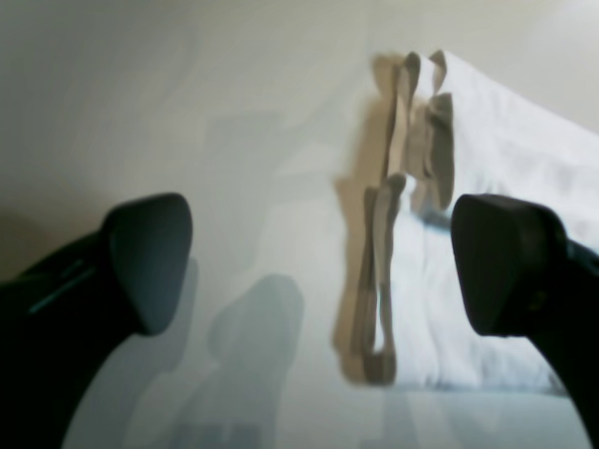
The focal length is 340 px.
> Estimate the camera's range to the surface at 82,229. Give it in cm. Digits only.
15.2
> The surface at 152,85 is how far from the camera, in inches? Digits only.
6.8
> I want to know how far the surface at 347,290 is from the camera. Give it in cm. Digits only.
17.8
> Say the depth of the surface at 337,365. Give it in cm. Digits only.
16.9
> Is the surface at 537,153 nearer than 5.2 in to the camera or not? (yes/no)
No.
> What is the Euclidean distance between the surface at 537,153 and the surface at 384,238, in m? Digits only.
0.157
